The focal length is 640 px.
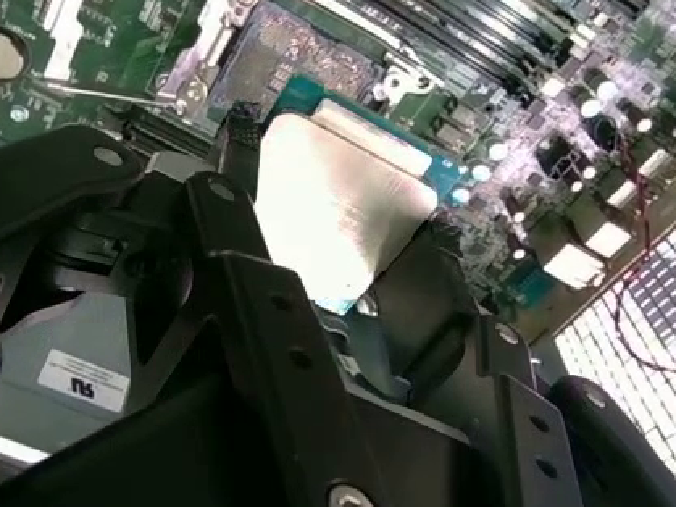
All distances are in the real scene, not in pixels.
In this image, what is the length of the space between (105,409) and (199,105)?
132 millimetres

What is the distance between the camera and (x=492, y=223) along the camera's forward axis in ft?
1.044

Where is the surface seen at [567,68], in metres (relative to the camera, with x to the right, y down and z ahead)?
(0.089, -0.072, 0.255)

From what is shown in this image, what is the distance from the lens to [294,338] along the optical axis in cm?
8.0

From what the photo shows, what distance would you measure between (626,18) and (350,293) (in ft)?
0.591

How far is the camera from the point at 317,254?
0.514 feet

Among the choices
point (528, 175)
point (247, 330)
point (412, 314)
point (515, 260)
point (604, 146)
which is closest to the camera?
point (247, 330)

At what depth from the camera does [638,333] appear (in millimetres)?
273

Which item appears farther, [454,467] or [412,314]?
[412,314]

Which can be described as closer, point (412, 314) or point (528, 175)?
point (412, 314)

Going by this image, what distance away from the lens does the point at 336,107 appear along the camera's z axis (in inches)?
5.37

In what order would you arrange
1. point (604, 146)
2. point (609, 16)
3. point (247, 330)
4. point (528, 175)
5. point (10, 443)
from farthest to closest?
point (528, 175), point (604, 146), point (609, 16), point (10, 443), point (247, 330)

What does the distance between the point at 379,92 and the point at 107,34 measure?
4.58 inches

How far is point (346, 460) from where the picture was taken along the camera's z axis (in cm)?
6.7

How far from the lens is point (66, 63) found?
0.220 m

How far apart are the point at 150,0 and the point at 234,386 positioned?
218mm

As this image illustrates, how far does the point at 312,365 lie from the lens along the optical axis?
7.7 centimetres

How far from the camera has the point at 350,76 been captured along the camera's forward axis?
0.268 meters

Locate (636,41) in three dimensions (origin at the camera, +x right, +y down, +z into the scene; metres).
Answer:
(0.121, -0.086, 0.268)

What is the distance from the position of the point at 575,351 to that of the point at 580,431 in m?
0.201

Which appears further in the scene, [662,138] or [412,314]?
[662,138]

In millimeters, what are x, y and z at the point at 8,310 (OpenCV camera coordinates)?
(-49, 9, 92)
